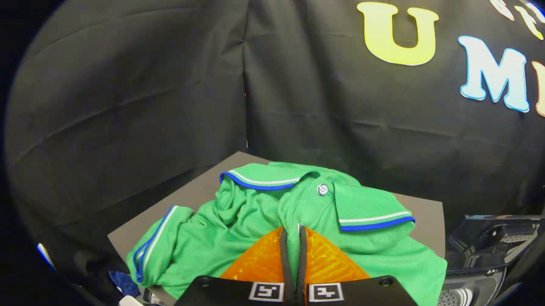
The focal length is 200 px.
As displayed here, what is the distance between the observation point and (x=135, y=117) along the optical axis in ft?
1.821

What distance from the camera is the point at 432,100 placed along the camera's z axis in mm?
541

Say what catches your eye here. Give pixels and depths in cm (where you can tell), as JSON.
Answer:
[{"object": "washing machine", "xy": [468, 294]}, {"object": "dark grey board", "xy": [195, 190], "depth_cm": 29.1}, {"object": "black cloth wall", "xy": [146, 74], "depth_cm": 52.1}, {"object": "green polo shirt", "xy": [244, 226]}]

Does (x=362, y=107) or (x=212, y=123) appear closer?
(x=362, y=107)

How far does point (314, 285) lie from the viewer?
0.063 metres

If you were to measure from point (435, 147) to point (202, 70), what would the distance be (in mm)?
958

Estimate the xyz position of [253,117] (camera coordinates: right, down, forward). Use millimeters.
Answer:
(-89, -180, 887)

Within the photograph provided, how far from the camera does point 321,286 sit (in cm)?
6.1

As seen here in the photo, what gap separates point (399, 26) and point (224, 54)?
2.302ft

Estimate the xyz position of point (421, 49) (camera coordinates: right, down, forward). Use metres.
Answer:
(0.537, -0.448, 0.491)

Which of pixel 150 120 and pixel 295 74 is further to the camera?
pixel 295 74

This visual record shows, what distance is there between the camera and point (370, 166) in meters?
0.781

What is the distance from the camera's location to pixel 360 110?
716mm

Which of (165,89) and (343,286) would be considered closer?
(343,286)

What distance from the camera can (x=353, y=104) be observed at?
2.360ft

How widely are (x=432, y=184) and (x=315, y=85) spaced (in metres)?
0.697

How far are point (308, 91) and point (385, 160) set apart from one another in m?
0.458

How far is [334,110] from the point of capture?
77.1 cm
